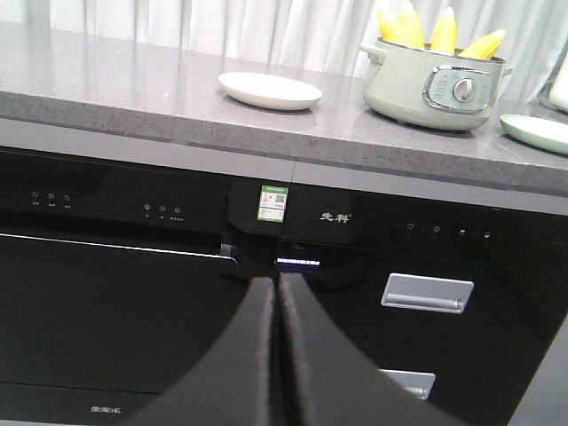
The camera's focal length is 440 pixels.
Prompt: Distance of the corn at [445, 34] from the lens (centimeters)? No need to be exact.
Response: approximately 89cm

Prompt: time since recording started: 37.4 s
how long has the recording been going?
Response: 37.4 seconds

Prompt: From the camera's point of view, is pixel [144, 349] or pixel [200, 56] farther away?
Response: pixel [200, 56]

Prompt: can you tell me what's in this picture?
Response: a kitchen counter with black glossy appliances or cabinets under it, and on top a white dish, a greenish plate and a grey pot with yellow corn sticking out.

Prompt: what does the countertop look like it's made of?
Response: it looks like speckled grey stone, or something made to look like it.

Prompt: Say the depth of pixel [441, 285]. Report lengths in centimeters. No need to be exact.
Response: approximately 83cm

